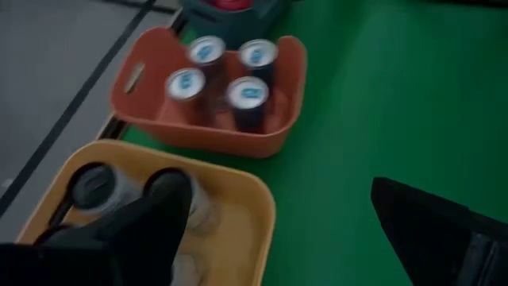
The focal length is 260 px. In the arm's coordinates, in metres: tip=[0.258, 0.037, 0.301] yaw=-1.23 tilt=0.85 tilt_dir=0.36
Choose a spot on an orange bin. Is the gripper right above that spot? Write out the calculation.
Orange bin: at (144, 107)
Going straight down, the gripper lands at: (269, 248)
Gap right in the picture ≈ -0.211 m
Gap up in the picture ≈ 0.236 m
Picture right, in the arm's axes = (cos(yaw), sin(yaw)) = (cos(-1.23), sin(-1.23)) = (0.334, -0.942)
Picture up, in the arm's axes = (-sin(yaw), cos(yaw)) = (0.942, 0.334)
Move = gap right × picture right + gap up × picture up = -0.211 × (0.334, -0.942) + 0.236 × (0.942, 0.334) = (0.152, 0.278) m
Target = tip + move = (0.258, 0.037) + (0.152, 0.278) = (0.410, 0.315) m
Distance to move = √(0.152² + 0.278²) = 0.317 m
Lined up (within 0.02 m)? 0.317 ≥ 0.02, so no
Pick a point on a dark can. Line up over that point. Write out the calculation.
Dark can: at (186, 79)
Going straight down, the gripper lands at: (269, 248)
Gap right in the picture ≈ -0.114 m
Gap up in the picture ≈ 0.222 m
Picture right, in the arm's axes = (cos(yaw), sin(yaw)) = (cos(-1.23), sin(-1.23)) = (0.334, -0.942)
Picture up, in the arm's axes = (-sin(yaw), cos(yaw)) = (0.942, 0.334)
Move = gap right × picture right + gap up × picture up = -0.114 × (0.334, -0.942) + 0.222 × (0.942, 0.334) = (0.171, 0.182) m
Target = tip + move = (0.258, 0.037) + (0.171, 0.182) = (0.429, 0.219) m
Distance to move = √(0.171² + 0.182²) = 0.250 m
Lined up before the move (within 0.02 m)? 0.250 ≥ 0.02, so no
